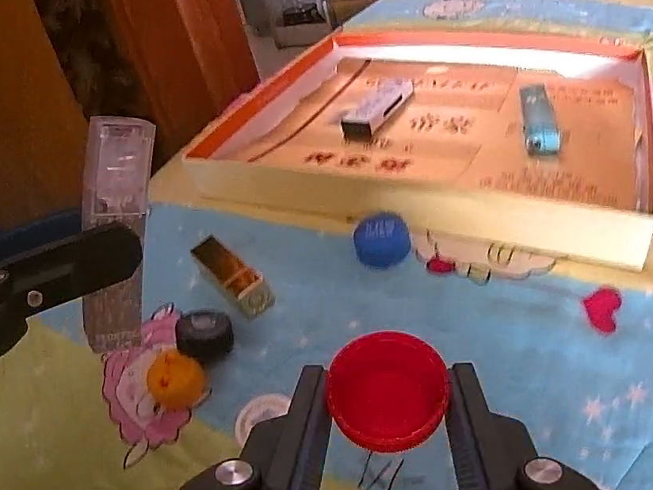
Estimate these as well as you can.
Which way would a fan aimed from the blue lighter at the black cap at (205, 332) push the air, left or right as seen by the camera? Answer: left
Suppose this picture is shown in a mirrored, selfie-style preview. Does the red cap at (387, 400) appear on the right or left side of the blue lighter? Answer: right
In a camera coordinate system whose z axis points into the scene, would the red cap at (387, 400) sit at a higher z than the blue lighter? Answer: no
A person facing the same way as the camera: which side of the black cap at (205, 332) is the blue cap at (382, 240) on for them, left or right? Answer: right
